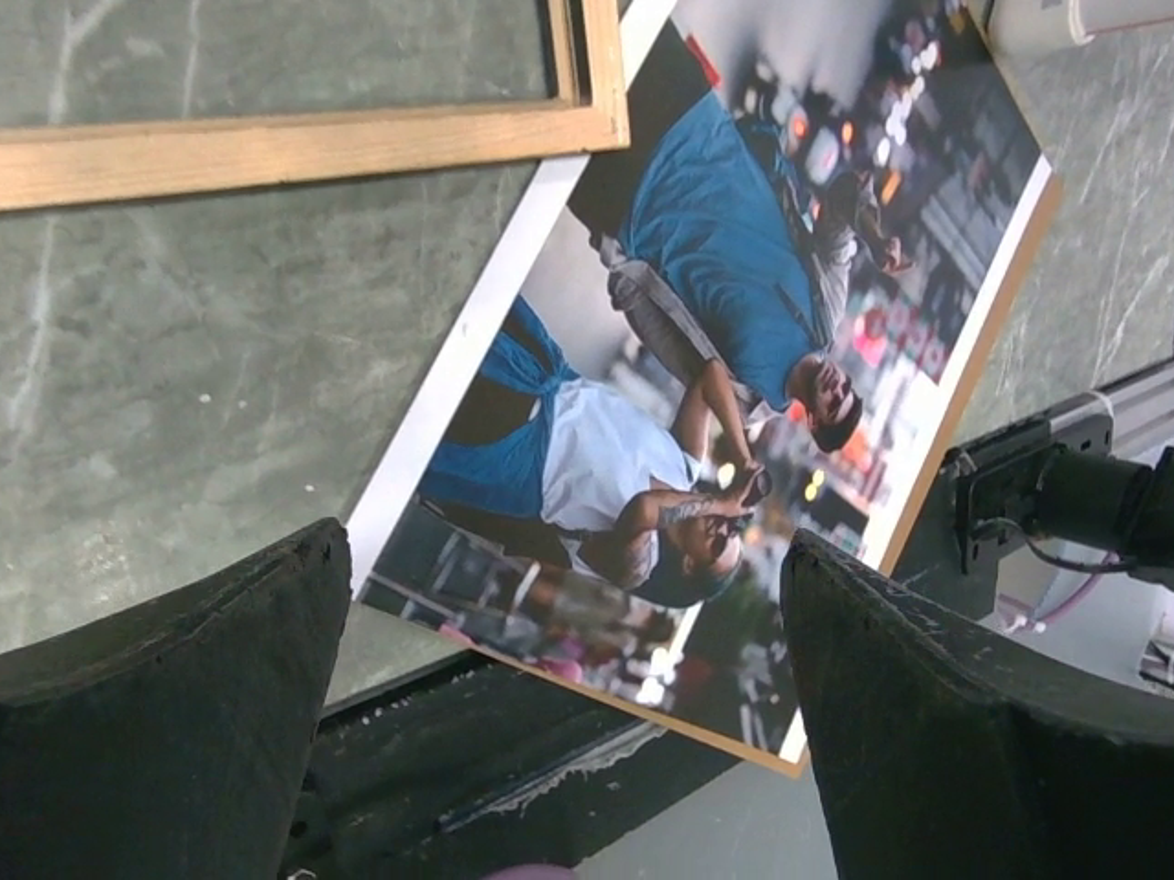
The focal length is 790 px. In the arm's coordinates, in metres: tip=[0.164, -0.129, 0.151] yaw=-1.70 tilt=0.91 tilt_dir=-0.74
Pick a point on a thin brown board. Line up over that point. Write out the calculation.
Thin brown board: pixel (13, 169)
Going straight down, the gripper lands at: (320, 428)
Error right in the picture ≈ -0.076 m
Error up in the picture ≈ 0.076 m
Picture right, in the arm's axes = (cos(yaw), sin(yaw)) = (cos(-1.70), sin(-1.70)) = (-0.129, -0.992)
Picture up, in the arm's axes = (-sin(yaw), cos(yaw)) = (0.992, -0.129)
Move = error right × picture right + error up × picture up = -0.076 × (-0.129, -0.992) + 0.076 × (0.992, -0.129) = (0.085, 0.066) m
Target = tip + move = (0.164, -0.129) + (0.085, 0.066) = (0.249, -0.063) m
Length of the move = √(0.085² + 0.066²) = 0.108 m
Already lined up (within 0.02 m)? 0.108 ≥ 0.02, so no
